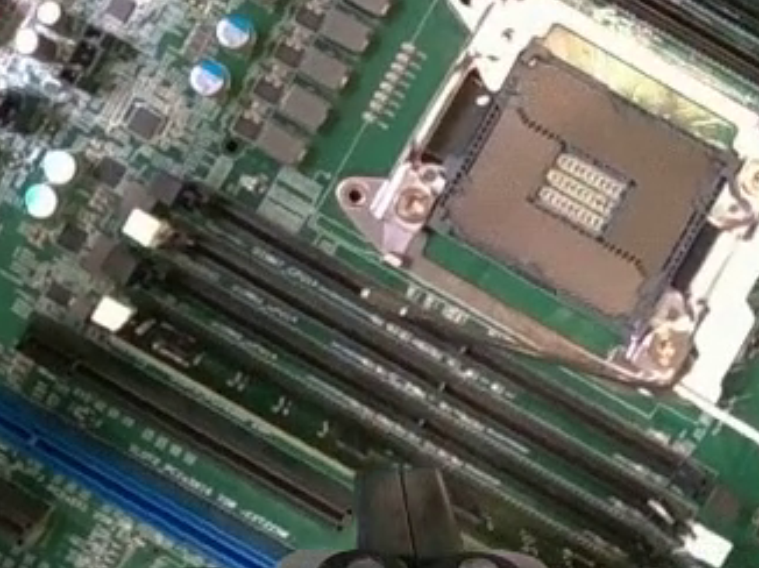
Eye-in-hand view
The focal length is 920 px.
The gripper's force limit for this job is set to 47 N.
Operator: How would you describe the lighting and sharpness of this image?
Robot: Brightly lit, slightly blurry, with overexposed highlights.
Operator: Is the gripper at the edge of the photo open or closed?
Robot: It appears closed.
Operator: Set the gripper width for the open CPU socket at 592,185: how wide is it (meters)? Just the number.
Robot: 0.086
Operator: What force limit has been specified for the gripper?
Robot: 47 N
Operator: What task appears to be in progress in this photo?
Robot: The gripper appears to be working over a computer motherboard, possibly to assemble or service it.
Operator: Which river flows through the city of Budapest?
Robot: The Danube flows through Budapest.
